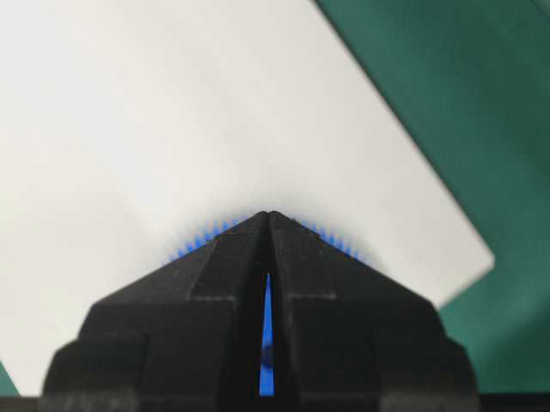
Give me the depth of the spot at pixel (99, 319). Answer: 0.077 m
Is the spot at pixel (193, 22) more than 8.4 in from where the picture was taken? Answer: yes
